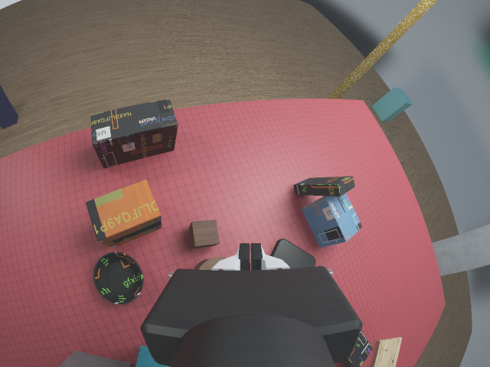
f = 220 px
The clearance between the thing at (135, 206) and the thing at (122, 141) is 60mm.
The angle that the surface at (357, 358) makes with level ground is 0°.
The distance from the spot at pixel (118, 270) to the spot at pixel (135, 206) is 95mm.
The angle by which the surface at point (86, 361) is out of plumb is 0°.
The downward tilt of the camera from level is 59°.
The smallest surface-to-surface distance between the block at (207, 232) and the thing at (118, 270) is 68mm.
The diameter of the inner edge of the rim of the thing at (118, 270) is 57mm.
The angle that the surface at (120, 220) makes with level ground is 0°.
